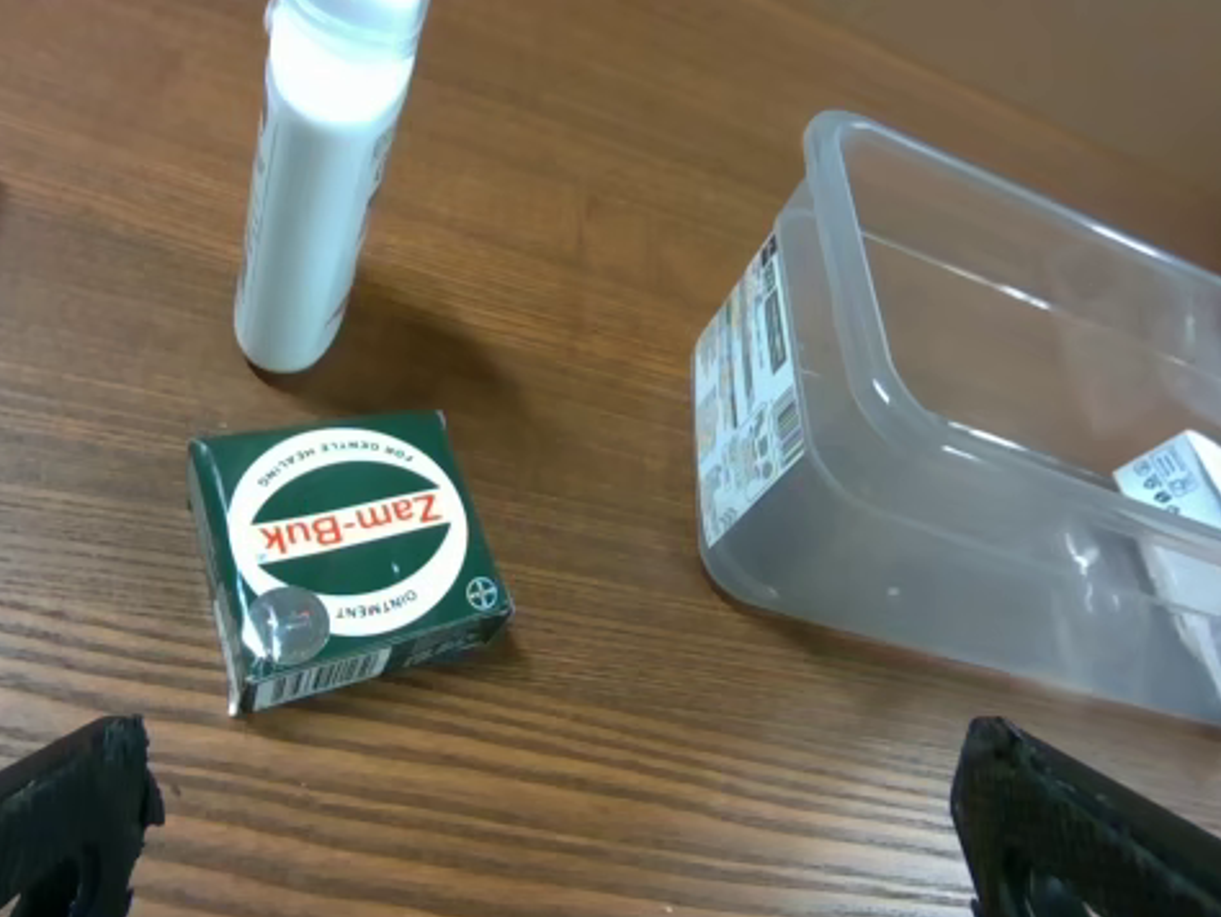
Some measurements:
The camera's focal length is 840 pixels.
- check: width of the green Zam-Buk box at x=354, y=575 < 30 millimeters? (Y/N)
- N.
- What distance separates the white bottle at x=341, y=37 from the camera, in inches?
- 6.9 inches, roughly.
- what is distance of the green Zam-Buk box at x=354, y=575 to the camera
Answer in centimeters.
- It's about 18.8 centimeters away.
